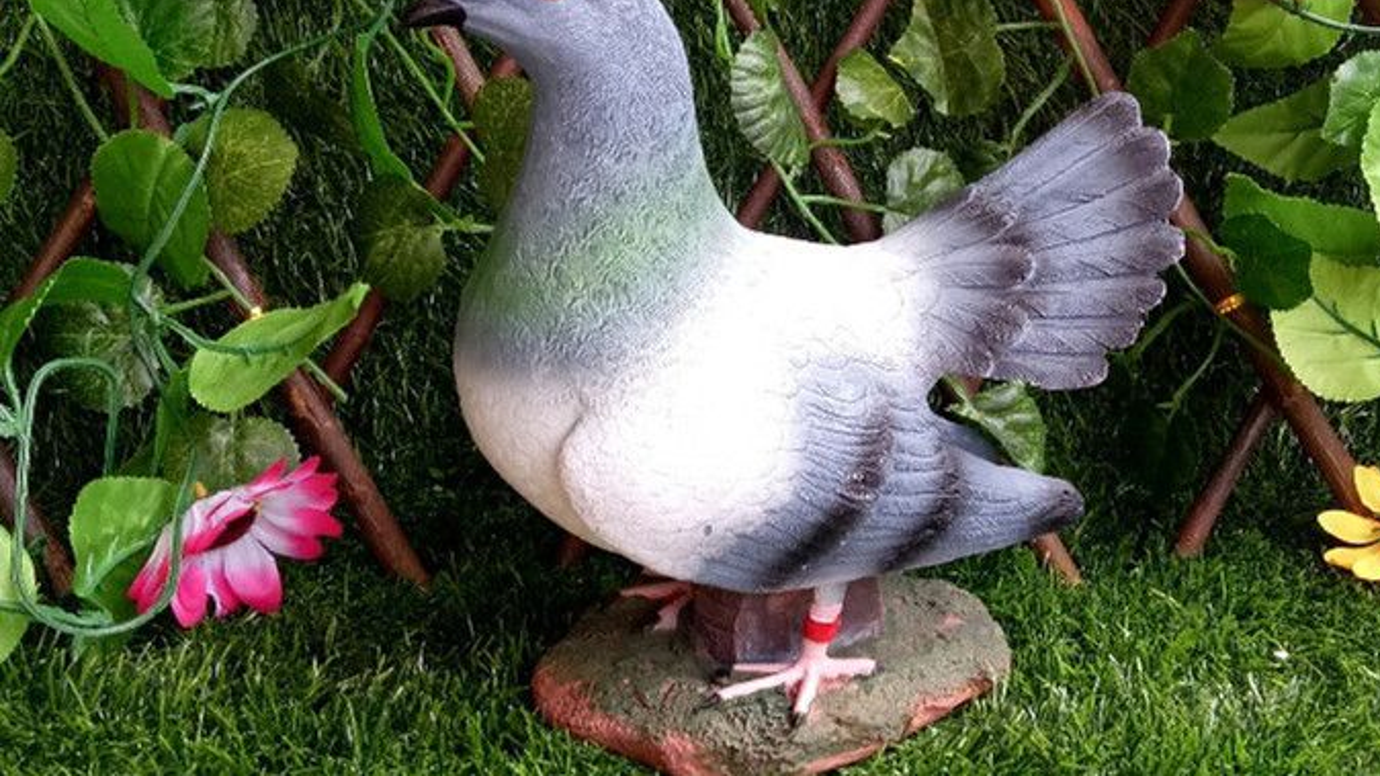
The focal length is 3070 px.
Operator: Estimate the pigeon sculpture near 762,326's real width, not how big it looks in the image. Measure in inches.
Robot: 10.7
